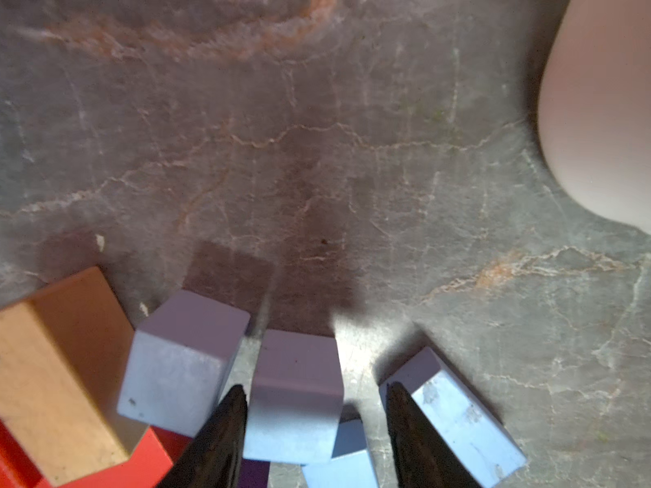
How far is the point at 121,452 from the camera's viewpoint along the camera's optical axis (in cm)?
9.0

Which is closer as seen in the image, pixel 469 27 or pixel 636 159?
pixel 636 159

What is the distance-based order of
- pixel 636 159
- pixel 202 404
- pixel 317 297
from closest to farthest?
1. pixel 636 159
2. pixel 202 404
3. pixel 317 297

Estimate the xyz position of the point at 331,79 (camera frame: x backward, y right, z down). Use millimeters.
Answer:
(-93, 2, -53)

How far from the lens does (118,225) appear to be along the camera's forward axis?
3.95 inches

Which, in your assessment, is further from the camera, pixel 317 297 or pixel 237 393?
pixel 317 297

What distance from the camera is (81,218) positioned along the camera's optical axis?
9.9cm

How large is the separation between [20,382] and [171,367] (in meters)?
0.05

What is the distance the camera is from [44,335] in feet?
0.26

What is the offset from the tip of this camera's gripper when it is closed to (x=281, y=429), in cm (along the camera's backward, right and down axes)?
(0.6, -1.1, 0.7)

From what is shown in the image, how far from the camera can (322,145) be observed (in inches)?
3.86

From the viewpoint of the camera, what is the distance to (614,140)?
0.226 feet

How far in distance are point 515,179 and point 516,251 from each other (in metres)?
0.03

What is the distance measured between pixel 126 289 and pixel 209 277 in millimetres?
33

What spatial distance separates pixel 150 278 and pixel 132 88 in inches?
2.53

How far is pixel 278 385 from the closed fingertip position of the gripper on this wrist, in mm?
16

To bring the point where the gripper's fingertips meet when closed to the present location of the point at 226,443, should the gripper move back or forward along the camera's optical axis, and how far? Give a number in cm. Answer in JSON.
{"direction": "back", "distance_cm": 2.1}

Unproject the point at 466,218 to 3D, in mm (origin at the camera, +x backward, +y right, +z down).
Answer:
(-108, 54, -9)

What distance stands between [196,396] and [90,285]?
55 millimetres

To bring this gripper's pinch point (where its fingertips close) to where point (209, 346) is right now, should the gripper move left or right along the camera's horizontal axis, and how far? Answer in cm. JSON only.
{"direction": "left", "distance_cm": 3.4}

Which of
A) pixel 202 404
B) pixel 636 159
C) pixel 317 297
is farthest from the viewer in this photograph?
pixel 317 297

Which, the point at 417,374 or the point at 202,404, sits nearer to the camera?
the point at 202,404

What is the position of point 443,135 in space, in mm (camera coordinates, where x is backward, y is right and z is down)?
(-100, 42, -37)

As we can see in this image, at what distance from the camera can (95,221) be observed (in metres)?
0.10

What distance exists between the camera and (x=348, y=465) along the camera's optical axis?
0.375ft

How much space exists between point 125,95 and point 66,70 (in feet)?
0.06

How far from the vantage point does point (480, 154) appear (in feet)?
0.34
